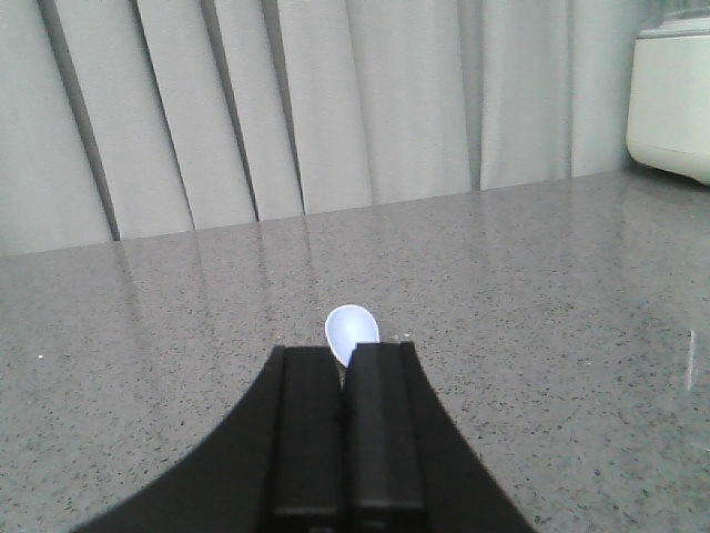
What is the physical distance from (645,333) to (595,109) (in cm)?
43.1

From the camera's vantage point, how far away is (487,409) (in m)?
0.31

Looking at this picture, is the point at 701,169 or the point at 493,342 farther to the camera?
the point at 701,169

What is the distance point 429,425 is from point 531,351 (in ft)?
0.98

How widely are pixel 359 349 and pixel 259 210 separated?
614 millimetres

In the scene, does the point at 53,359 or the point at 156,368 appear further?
the point at 53,359

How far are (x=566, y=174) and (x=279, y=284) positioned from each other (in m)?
0.45

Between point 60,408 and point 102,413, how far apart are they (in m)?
0.04

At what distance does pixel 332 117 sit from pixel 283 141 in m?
0.07

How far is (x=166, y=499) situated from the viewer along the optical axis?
0.215 feet

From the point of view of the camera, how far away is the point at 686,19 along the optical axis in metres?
0.62

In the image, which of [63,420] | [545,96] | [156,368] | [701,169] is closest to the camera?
[63,420]

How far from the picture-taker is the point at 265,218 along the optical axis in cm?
71.0

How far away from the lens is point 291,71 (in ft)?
2.14

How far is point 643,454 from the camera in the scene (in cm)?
26.7

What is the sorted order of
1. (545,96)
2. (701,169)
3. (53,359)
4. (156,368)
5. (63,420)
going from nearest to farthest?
1. (63,420)
2. (156,368)
3. (53,359)
4. (701,169)
5. (545,96)

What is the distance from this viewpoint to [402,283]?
1.571 feet

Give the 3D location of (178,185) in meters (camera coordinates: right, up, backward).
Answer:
(-0.202, 0.073, -0.686)

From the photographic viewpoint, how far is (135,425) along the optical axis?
1.101 ft

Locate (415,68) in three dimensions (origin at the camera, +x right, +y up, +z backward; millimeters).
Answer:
(93, 218, -680)

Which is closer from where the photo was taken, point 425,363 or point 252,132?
point 425,363

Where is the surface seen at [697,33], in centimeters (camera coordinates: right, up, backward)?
(36.5, 21.5, -56.2)

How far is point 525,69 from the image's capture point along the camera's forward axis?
0.69m
